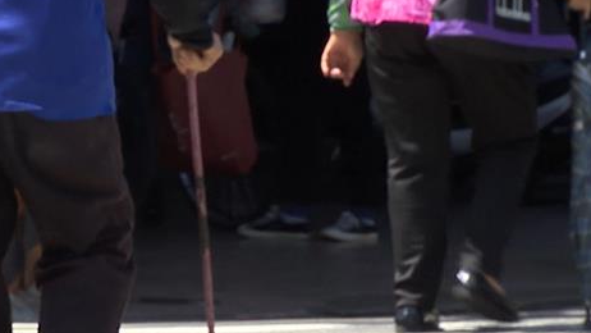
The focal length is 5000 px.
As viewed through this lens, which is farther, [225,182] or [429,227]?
[225,182]

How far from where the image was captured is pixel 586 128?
1780 cm

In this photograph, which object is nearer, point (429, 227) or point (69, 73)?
point (69, 73)

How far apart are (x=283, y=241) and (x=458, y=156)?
2873mm

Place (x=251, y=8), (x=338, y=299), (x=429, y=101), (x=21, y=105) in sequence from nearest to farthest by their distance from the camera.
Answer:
(x=21, y=105)
(x=429, y=101)
(x=338, y=299)
(x=251, y=8)

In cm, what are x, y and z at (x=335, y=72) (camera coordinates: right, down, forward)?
(14, -33, 1773)

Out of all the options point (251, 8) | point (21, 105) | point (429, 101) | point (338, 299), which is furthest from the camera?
point (251, 8)

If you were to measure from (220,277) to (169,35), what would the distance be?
38.3ft

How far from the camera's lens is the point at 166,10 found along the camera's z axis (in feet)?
36.7

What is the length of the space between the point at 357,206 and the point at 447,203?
11172 millimetres

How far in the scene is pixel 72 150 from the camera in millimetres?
11212

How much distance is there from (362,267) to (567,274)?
4.72 ft

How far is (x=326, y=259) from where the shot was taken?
24.3 metres

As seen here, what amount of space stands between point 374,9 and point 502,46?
0.57 m

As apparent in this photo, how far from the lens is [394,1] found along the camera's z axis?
56.3 feet

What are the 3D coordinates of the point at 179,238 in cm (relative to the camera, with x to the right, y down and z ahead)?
(-61, 38, 2644)

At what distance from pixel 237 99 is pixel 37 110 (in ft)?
46.3

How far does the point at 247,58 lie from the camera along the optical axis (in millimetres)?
28091

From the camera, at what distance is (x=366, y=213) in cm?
2786

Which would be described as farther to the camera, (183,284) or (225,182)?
(225,182)

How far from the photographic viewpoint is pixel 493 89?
57.0ft

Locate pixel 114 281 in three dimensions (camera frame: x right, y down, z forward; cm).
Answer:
(-41, 26, 1142)

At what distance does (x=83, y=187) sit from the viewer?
11305 mm
